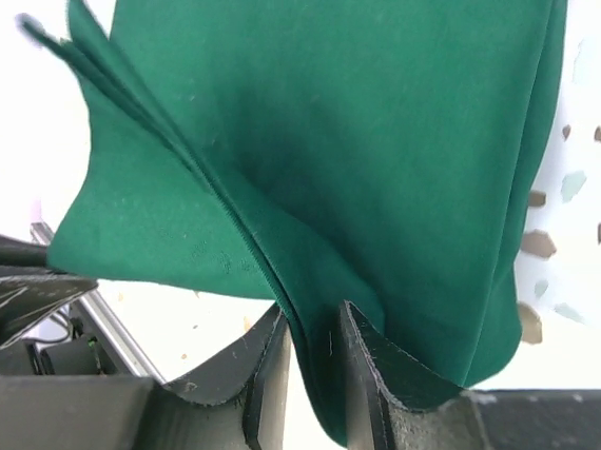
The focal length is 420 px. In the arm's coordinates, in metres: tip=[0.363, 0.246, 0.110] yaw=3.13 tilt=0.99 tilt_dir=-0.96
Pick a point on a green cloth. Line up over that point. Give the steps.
Green cloth: pixel (312, 155)
Where the gripper would land: (363, 295)
Gap right in the image ≈ -0.028 m
Gap up in the image ≈ 0.059 m
Image right, in the arm's axes = (cos(yaw), sin(yaw)) = (cos(3.13), sin(3.13)) = (-1.000, 0.012)
Image up, in the arm's axes = (-sin(yaw), cos(yaw)) = (-0.012, -1.000)
Move = gap right * image right + gap up * image up = -0.028 * (-1.000, 0.012) + 0.059 * (-0.012, -1.000) = (0.027, -0.059) m
Target = tip + move = (0.363, 0.246) + (0.027, -0.059) = (0.390, 0.187) m
Length of the move = sqrt(0.027^2 + (-0.059)^2) = 0.065 m
Lined up already (within 0.02 m)? 0.065 >= 0.02, so no
